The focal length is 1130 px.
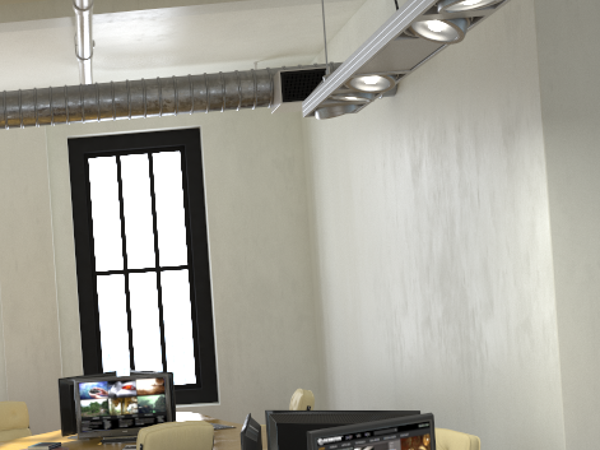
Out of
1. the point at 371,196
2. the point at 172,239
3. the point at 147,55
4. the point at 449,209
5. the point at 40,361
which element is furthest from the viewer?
the point at 172,239

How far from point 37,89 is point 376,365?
411 cm

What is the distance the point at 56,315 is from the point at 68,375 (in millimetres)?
769

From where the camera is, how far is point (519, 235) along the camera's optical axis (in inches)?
295

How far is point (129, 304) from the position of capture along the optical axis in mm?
13719

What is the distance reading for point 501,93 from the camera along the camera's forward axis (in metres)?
7.66

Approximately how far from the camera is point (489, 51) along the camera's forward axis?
25.7ft

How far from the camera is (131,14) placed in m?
9.52

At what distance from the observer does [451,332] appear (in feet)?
29.0

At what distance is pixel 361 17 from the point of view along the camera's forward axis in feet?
35.9

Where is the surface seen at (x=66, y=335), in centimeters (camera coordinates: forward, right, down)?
(1325, -270, 130)

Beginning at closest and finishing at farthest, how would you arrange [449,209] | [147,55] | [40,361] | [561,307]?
[561,307]
[449,209]
[147,55]
[40,361]

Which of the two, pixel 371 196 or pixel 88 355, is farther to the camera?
pixel 88 355

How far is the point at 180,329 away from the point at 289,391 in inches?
318

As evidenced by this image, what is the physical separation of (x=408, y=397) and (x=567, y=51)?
3.84 m

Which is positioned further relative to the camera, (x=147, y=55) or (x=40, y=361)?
(x=40, y=361)

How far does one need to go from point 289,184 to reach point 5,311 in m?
3.66

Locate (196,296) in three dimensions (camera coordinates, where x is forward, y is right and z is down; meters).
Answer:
(13.75, -1.20, 0.84)

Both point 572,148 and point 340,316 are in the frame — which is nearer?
point 572,148

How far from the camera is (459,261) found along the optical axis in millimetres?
8592

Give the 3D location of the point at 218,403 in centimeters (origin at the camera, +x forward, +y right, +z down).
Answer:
(1363, -93, 212)

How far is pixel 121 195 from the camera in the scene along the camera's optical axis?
13794 millimetres

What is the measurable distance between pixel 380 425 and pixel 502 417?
2.78 meters
